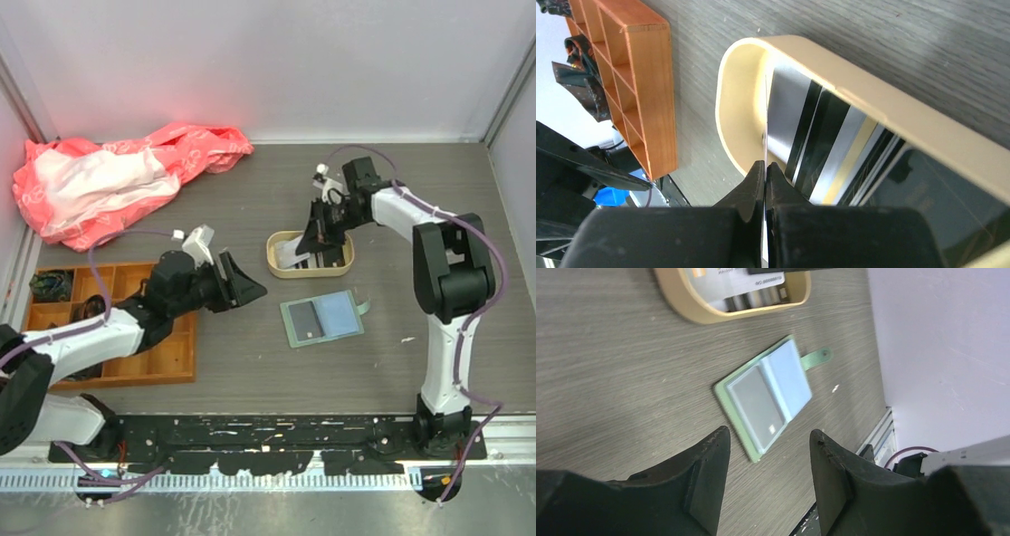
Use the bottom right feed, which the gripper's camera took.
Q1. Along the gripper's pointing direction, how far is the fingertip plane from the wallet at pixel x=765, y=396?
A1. Something like 0.113m.

